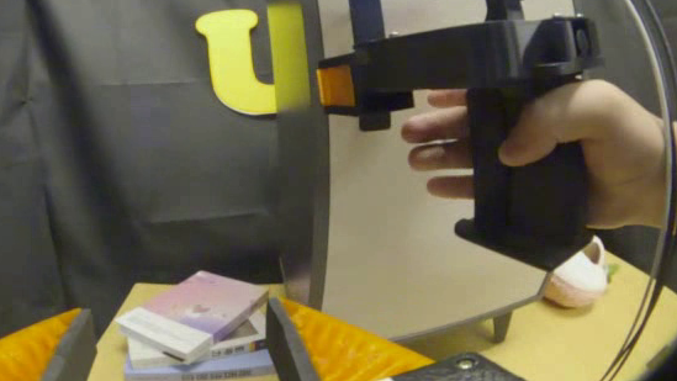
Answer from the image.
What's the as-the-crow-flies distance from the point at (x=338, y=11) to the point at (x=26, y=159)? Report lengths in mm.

915 mm

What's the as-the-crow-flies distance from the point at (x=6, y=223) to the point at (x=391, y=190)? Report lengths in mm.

892 mm

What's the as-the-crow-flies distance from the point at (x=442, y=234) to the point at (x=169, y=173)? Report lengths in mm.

732 mm

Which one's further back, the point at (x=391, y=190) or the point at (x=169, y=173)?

the point at (x=169, y=173)

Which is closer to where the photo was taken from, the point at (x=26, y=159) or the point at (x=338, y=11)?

the point at (x=338, y=11)

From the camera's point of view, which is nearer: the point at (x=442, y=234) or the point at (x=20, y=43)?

the point at (x=442, y=234)

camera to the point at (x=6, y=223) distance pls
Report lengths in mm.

718 mm

